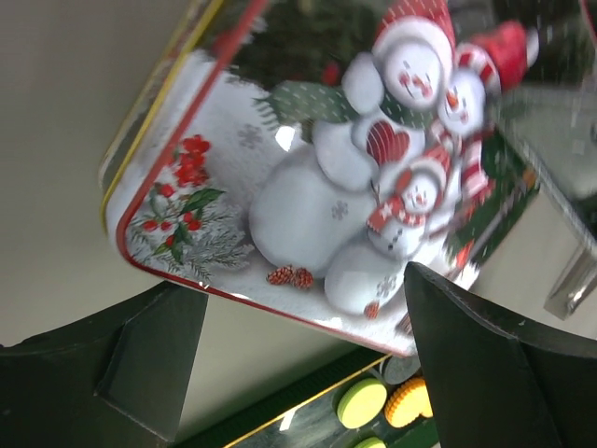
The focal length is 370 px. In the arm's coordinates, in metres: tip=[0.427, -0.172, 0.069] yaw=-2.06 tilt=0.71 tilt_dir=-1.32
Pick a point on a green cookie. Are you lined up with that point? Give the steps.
Green cookie: at (361, 403)
Going straight down, the gripper lands at: (305, 271)
Error right in the picture ≈ 0.075 m
Error up in the picture ≈ -0.166 m
Picture right, in the arm's axes = (cos(yaw), sin(yaw)) = (cos(-2.06), sin(-2.06)) = (-0.470, -0.883)
Picture up, in the arm's axes = (-sin(yaw), cos(yaw)) = (0.883, -0.470)
Move = error right × picture right + error up × picture up = 0.075 × (-0.470, -0.883) + (-0.166) × (0.883, -0.470) = (-0.182, 0.012) m
New position = tip + move = (0.427, -0.172) + (-0.182, 0.012) = (0.245, -0.160) m
Length of the move = √((-0.182)² + 0.012²) = 0.182 m
Lined up (within 0.02 m)? 0.182 ≥ 0.02, so no
